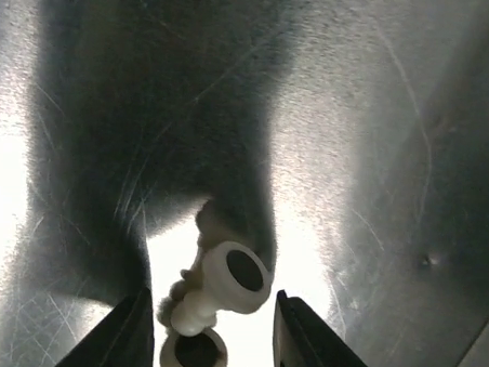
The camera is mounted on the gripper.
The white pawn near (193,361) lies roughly 0.4 inches from the fingertips.
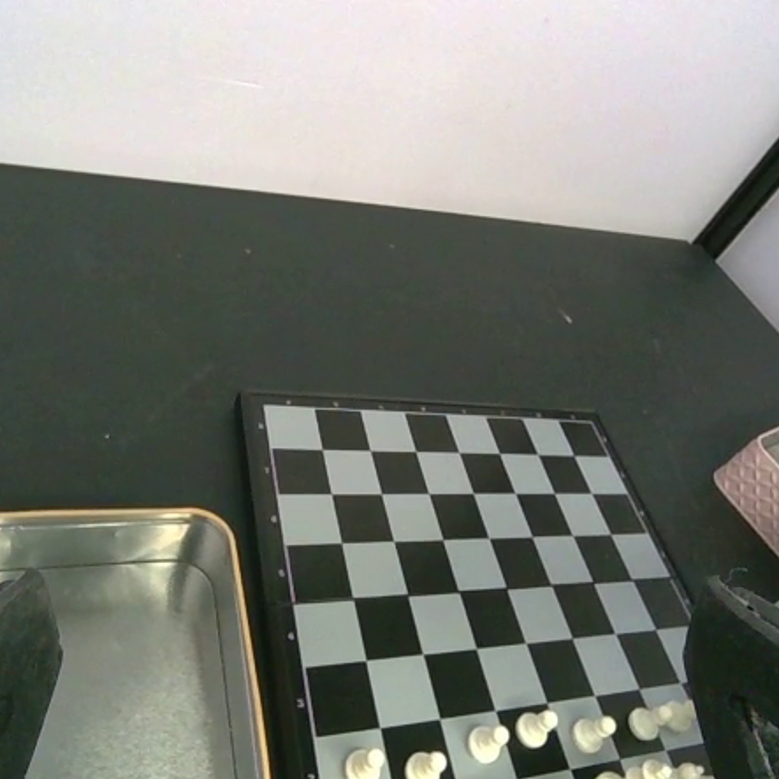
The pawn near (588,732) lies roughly 12.0 inches from the fingertips.
